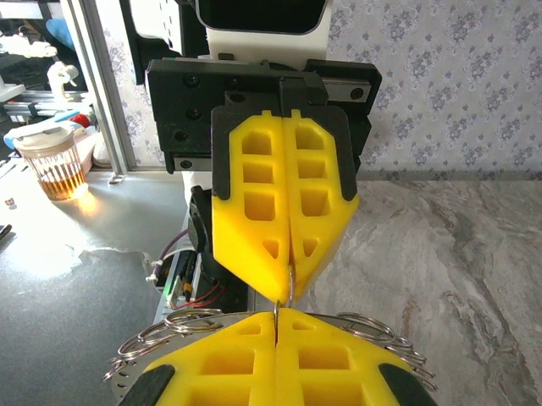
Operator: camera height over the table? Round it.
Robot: 15 inches
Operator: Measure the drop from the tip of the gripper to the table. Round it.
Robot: 11 inches
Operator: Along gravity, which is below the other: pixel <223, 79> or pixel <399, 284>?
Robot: pixel <399, 284>
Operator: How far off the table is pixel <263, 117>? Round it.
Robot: 13 inches
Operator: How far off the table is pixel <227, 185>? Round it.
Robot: 12 inches
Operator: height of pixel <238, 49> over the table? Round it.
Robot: 13 inches
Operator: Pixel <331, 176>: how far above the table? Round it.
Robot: 12 inches
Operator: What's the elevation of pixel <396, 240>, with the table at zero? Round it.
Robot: 0 inches
